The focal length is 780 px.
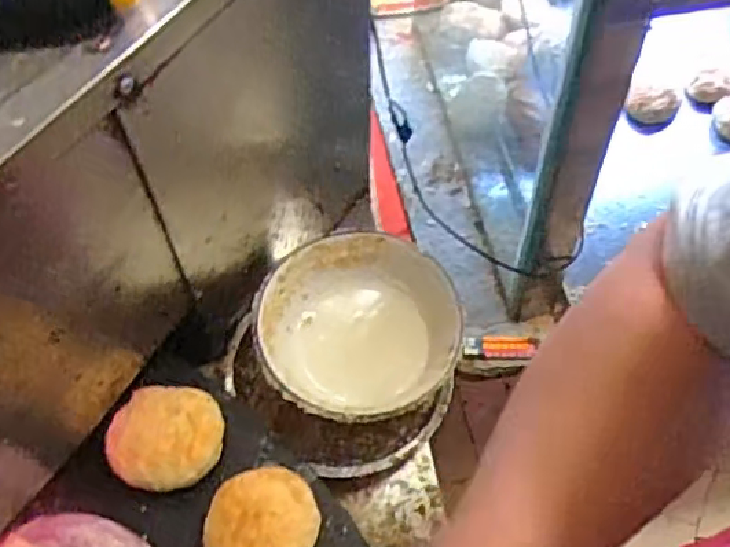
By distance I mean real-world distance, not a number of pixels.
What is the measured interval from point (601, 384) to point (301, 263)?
301mm

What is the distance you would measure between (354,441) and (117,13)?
14.08 inches

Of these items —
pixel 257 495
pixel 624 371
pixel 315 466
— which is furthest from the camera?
pixel 315 466

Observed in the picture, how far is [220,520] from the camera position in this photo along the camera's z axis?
1.612 feet

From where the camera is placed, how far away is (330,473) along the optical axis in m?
0.554

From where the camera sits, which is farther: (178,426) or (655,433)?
(178,426)

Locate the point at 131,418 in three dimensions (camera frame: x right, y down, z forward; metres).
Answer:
(-0.155, 0.096, 0.521)

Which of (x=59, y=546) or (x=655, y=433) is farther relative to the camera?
(x=59, y=546)

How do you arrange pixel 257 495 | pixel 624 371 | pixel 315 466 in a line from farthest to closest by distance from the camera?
pixel 315 466, pixel 257 495, pixel 624 371

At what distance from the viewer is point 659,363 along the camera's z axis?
34.4 centimetres

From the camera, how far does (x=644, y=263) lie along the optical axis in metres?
0.354

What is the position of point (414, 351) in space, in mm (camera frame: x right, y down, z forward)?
(41, 63, 632)

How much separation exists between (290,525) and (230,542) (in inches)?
1.50

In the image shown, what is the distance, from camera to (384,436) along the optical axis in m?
0.591

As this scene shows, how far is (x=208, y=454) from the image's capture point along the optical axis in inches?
20.75

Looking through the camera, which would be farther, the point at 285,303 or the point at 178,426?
the point at 285,303

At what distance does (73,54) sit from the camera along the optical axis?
34.6 centimetres

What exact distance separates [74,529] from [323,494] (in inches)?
6.35

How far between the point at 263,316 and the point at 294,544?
16.4 centimetres

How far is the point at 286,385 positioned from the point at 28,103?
271mm

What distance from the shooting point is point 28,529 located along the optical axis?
50.6 cm

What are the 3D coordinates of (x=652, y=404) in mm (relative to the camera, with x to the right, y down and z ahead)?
(131, 60, 349)

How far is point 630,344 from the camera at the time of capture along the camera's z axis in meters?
0.343
